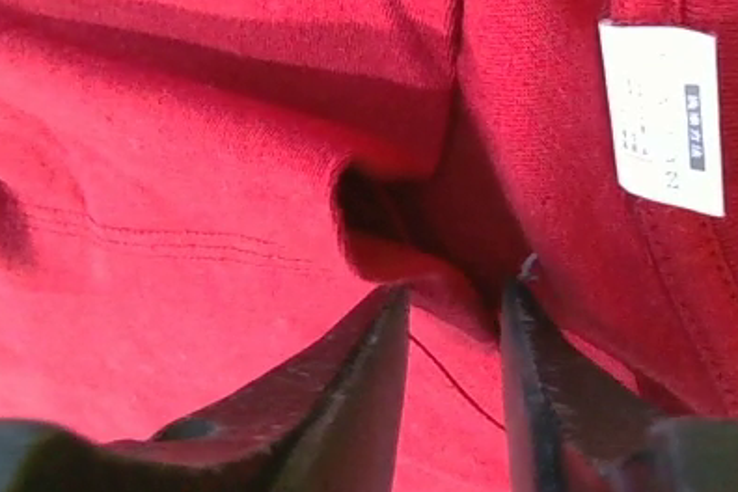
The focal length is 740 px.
What's the distance to the red cloth from the camera position?
A: 5.5 in
B: 2.9 in
A

Estimate the small white tag's real width, not how big it looks in the image.
0.6 in

